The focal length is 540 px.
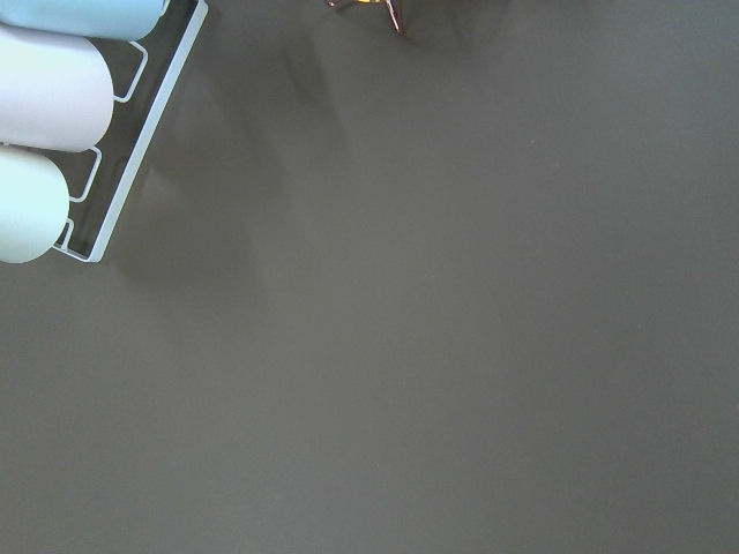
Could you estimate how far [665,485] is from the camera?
1.249 ft

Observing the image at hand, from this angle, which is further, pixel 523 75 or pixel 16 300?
pixel 16 300

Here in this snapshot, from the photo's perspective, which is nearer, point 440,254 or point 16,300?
point 440,254

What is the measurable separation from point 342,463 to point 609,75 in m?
0.349

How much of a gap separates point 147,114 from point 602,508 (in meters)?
0.458

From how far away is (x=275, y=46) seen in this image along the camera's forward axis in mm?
421

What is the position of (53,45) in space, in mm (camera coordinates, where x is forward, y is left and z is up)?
(318, 188, 140)

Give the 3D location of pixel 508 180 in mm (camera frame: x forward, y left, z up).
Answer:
(397, -102, 74)

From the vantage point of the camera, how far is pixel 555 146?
0.394 meters

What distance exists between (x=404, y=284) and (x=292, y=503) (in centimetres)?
19.0

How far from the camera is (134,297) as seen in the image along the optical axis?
17.03 inches

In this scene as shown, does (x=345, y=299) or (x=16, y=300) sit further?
(x=16, y=300)

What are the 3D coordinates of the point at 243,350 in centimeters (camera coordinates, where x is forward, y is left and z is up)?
(42.1, 9.9, -5.5)

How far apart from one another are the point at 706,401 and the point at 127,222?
456mm

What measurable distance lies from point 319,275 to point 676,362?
0.873 ft

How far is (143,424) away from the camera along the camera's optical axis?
16.93 inches

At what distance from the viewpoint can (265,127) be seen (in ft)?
1.381

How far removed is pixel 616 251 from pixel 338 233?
203 mm

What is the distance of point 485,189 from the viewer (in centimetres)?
39.9

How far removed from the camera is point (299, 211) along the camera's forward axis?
417 millimetres

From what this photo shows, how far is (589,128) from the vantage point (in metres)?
0.391
